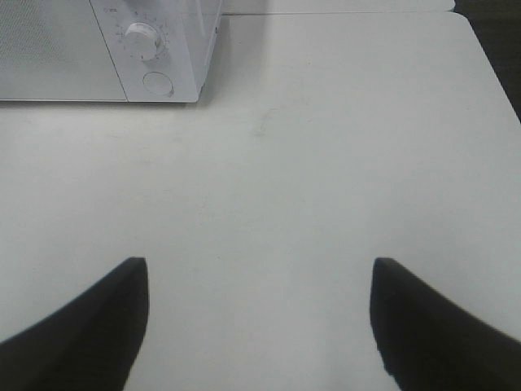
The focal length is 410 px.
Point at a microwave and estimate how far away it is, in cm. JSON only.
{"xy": [116, 50], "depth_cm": 47.0}
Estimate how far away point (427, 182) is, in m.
0.446
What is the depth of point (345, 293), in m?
0.368
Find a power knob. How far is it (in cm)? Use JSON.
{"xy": [143, 42], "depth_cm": 44.0}
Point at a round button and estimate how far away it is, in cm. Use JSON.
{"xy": [156, 81], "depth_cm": 50.1}
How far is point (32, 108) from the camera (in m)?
0.553
